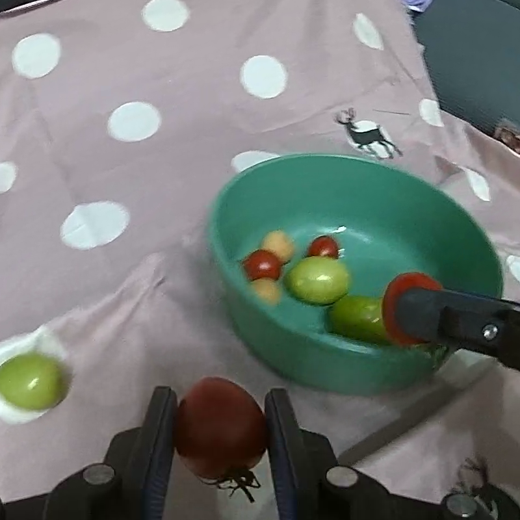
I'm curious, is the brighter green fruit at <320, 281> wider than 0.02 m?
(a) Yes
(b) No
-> a
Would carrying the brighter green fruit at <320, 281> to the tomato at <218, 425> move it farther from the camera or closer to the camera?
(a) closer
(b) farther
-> a
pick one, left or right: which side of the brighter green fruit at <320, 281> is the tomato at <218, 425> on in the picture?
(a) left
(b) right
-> a
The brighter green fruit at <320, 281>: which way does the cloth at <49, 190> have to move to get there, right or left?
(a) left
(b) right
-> b
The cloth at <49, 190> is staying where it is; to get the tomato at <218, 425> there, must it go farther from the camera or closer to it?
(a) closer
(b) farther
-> b
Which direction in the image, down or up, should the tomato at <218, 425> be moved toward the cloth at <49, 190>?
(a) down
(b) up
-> b
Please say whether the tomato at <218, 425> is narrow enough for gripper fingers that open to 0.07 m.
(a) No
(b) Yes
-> b
